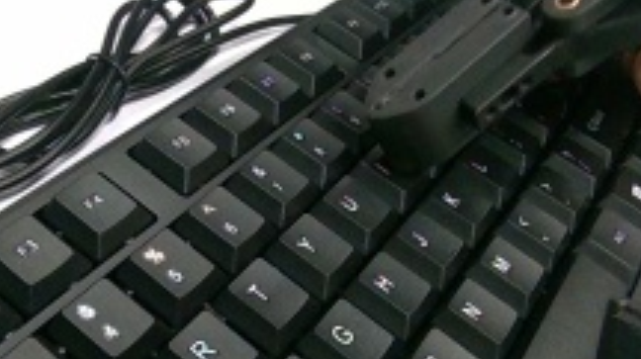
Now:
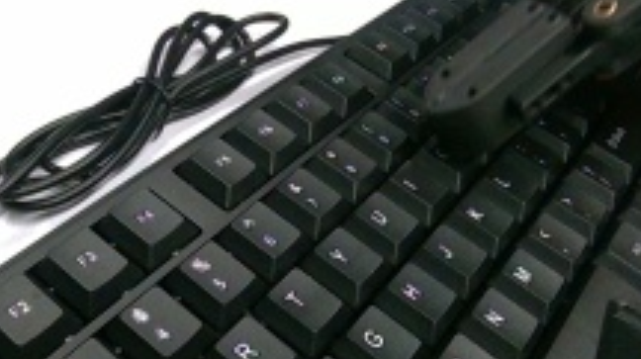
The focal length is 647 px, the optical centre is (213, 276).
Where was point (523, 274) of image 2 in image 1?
[503, 264]
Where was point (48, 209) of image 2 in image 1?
out of view
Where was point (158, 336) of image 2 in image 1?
[106, 334]
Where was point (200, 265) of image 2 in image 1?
[153, 255]
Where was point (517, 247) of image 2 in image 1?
[495, 236]
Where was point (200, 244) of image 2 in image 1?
[154, 233]
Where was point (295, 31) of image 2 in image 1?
[261, 7]
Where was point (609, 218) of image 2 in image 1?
[590, 204]
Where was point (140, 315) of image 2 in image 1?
[86, 311]
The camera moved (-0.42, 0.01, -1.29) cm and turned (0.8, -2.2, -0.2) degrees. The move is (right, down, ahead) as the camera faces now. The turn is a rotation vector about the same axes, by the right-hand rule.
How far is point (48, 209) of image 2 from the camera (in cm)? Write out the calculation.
Match in image 1: out of view, so can't triangulate
Depth by eye ≈ 17.3 cm
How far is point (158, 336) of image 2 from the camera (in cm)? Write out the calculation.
Match in image 1: (106, 334)
Lens distortion: small
Without the rotation = (106, 334) rotated by (-0.8, 2.2, 0.2) degrees = (131, 342)
Disparity in x = 131 − 158 = -27 px
Pixels from centre = 131 − 213 = -82 px
Depth = (focal length × move right − pixels from centre × move ahead) ÷ disparity = (647 × (-0.42) − (-82) × (-1.29)) ÷ (-27) = (-271.74 − 105.78) ÷ (-27) = -377.52 ÷ (-27) = 14.0 cm
